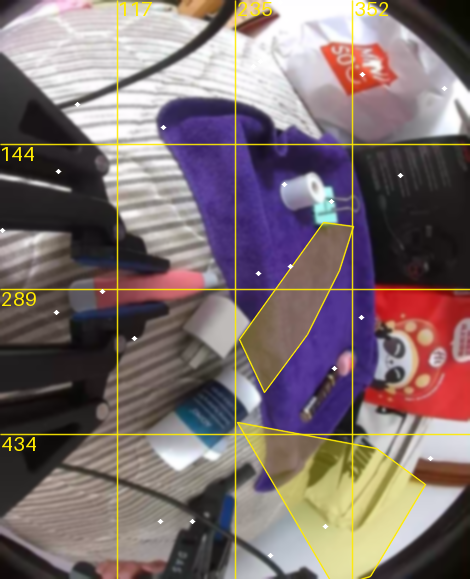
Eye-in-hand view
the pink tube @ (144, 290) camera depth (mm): 109
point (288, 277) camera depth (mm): 187
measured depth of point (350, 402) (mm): 244
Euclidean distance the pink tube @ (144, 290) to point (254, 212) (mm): 74
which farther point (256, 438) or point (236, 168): point (256, 438)
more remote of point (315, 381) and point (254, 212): point (315, 381)
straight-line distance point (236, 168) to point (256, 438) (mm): 232
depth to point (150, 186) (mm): 121
